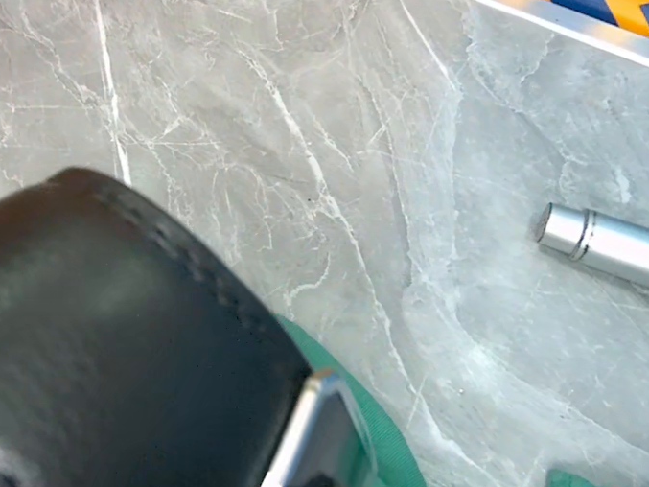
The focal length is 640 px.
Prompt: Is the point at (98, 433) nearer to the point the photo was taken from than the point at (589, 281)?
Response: yes

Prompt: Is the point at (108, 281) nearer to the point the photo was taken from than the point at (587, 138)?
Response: yes

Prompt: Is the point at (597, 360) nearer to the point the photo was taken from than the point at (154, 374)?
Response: no

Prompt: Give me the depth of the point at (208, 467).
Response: roughly 78 mm

